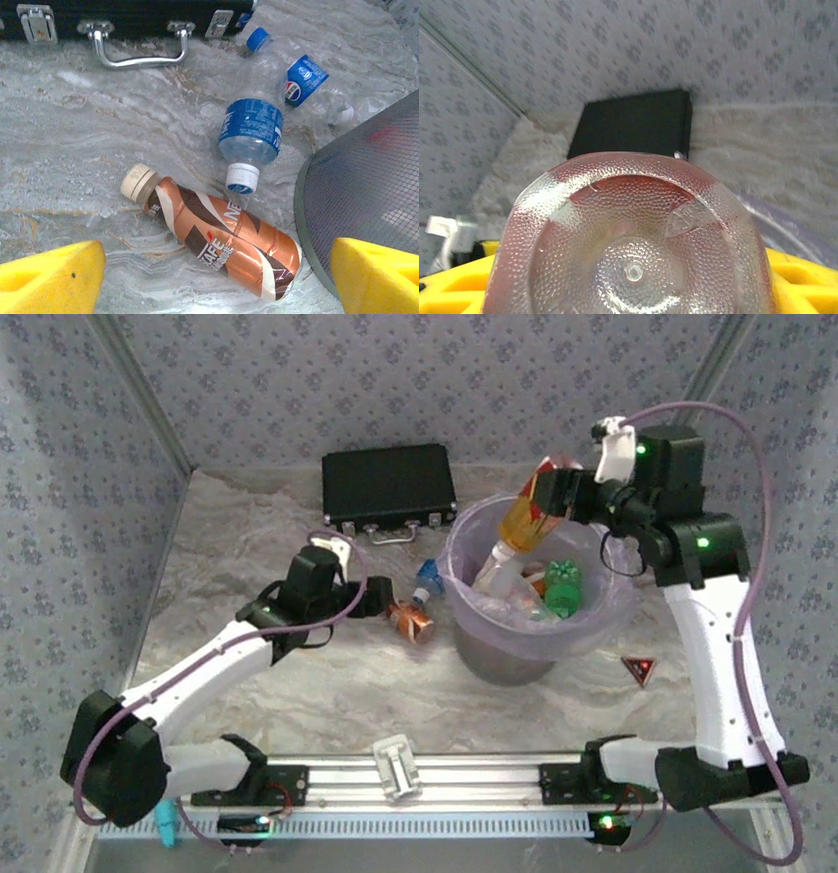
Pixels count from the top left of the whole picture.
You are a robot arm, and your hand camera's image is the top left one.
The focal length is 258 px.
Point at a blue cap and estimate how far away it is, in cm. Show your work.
Location: (258, 39)
Edges: (249, 47), (266, 30)
Apparent size = √((266 - 249)² + (47 - 30)²) = 24 px
True size ≈ 3.0 cm
Distance from the camera = focal length · true size / apparent size = 258 · 3.0 / 24 = 32.2 cm
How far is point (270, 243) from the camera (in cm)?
20.7
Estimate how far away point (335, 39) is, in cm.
46.7
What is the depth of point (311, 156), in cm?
34.2
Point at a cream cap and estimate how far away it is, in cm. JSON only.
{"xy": [137, 183], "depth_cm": 21.7}
